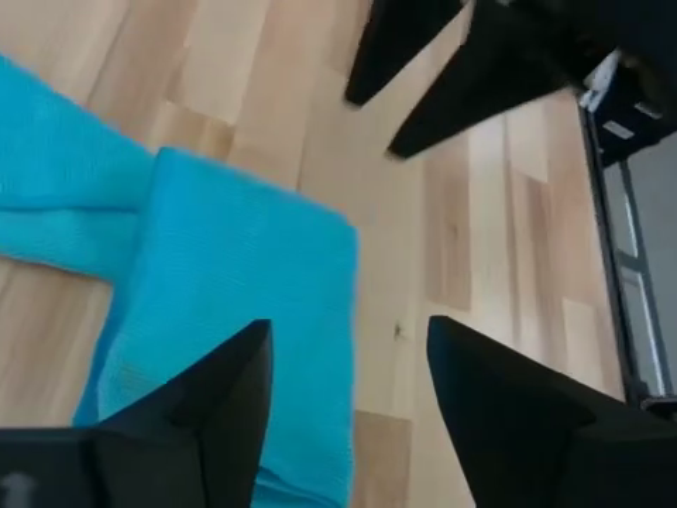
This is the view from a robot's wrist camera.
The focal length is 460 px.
pixel (347, 455) distance from viewpoint - 7.5 inches.
camera-to-pixel (600, 244) distance - 15.8 inches.
pixel (484, 131) distance to camera - 15.1 inches.
pixel (446, 271) or pixel (165, 189) nearer camera - Pixel (165, 189).
pixel (137, 148) distance from viewpoint - 8.9 inches.
pixel (294, 179) camera distance - 10.9 inches.
3D distance between pixel (165, 189) and pixel (137, 148) - 1.8 inches.
